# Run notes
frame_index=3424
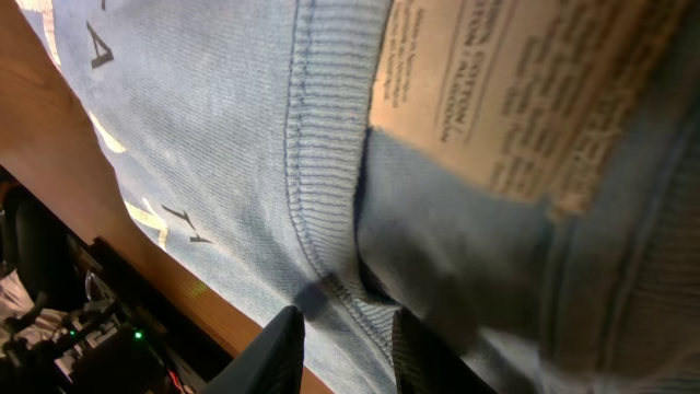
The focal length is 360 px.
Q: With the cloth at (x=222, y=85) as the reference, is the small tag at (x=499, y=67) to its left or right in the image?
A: right
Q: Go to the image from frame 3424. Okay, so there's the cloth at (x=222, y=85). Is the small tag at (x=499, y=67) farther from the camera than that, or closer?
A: closer
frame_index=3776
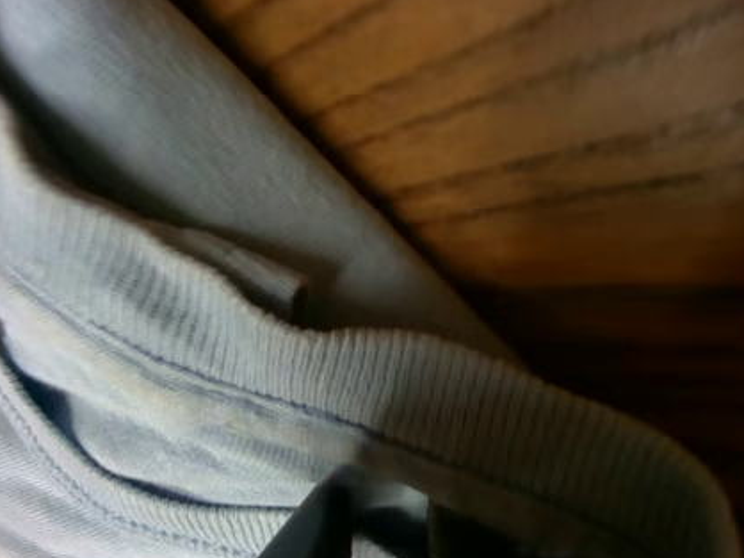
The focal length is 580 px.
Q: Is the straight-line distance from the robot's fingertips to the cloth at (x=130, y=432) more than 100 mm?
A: No
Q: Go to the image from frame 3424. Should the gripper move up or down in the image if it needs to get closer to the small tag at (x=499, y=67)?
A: up
